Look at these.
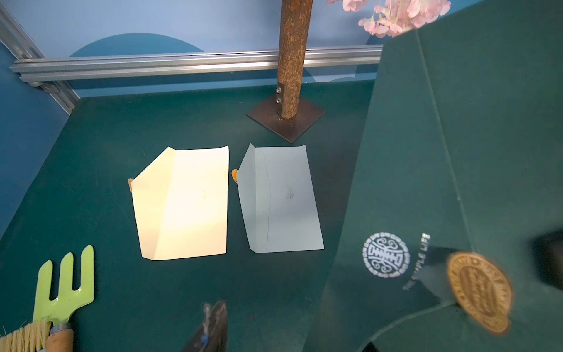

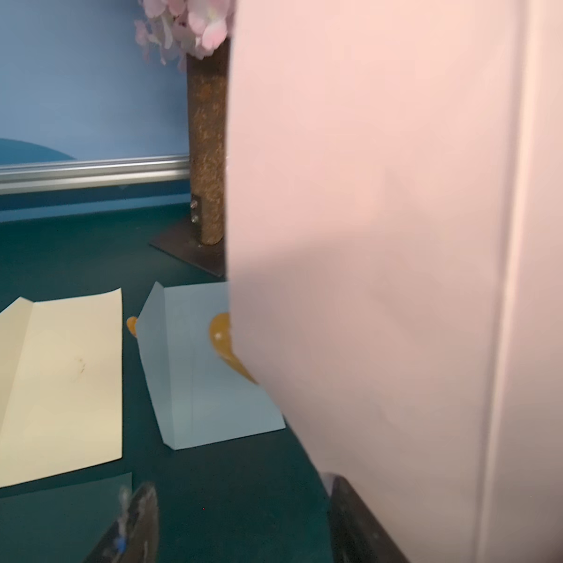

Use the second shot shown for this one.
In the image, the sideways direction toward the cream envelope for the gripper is left.
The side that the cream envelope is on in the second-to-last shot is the left.
